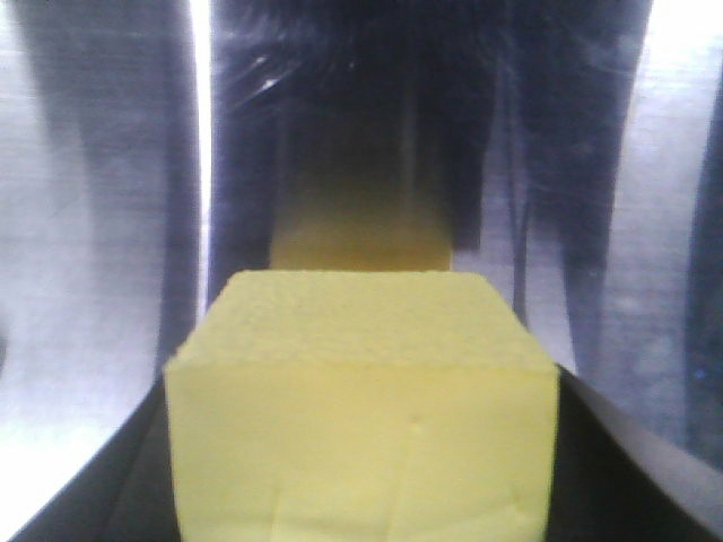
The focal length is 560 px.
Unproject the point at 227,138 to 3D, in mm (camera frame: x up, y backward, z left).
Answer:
(29, -144, 34)

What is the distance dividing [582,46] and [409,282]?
0.267 ft

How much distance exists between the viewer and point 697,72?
0.142 metres

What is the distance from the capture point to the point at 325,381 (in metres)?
0.073

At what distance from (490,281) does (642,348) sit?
45 mm

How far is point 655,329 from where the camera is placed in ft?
0.504

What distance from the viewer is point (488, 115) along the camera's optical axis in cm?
14.4

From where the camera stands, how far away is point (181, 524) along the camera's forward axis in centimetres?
7.6

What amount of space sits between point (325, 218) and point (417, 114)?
1.41 inches

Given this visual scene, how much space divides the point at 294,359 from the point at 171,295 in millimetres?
89

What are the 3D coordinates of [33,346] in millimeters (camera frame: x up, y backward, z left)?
(-26, -155, 90)

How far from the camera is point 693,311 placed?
153 millimetres

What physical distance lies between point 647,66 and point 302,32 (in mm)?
87

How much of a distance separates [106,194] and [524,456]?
120 mm

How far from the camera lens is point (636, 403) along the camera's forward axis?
15.8 centimetres

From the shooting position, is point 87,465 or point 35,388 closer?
point 87,465

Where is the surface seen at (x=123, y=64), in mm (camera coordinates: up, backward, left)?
(47, -140, 59)

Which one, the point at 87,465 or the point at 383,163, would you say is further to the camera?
the point at 383,163

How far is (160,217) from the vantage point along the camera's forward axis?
0.484ft

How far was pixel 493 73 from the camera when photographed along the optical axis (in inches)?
5.58

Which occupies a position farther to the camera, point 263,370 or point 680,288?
point 680,288
